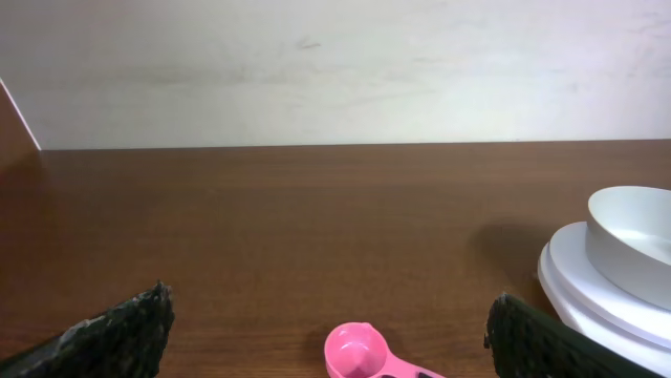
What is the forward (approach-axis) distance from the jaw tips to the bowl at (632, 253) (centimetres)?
12.5 centimetres
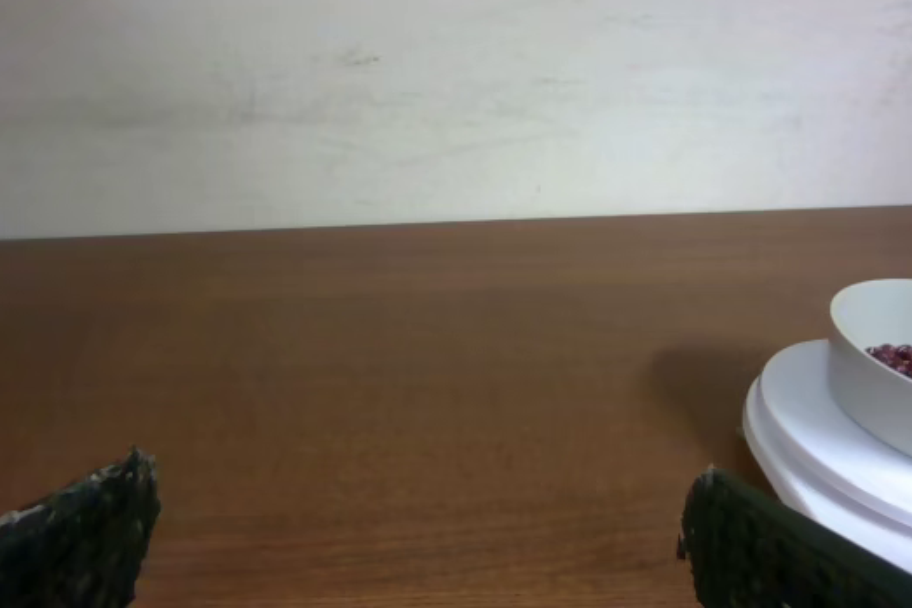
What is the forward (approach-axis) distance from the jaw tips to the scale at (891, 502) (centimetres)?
11.3 centimetres
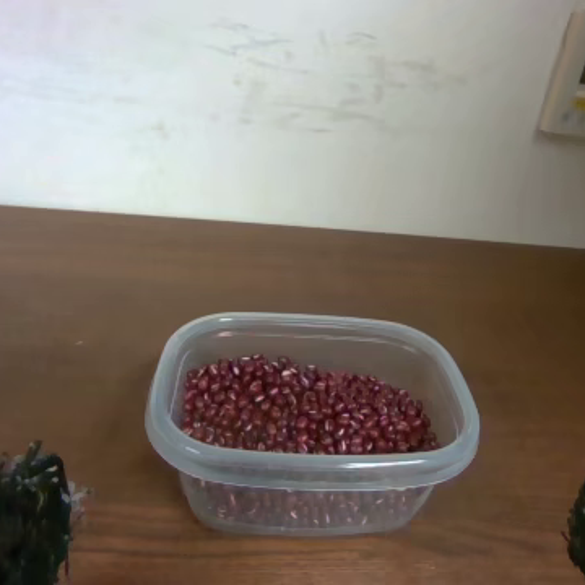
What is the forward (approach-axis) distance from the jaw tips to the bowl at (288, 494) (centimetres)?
10.9 centimetres
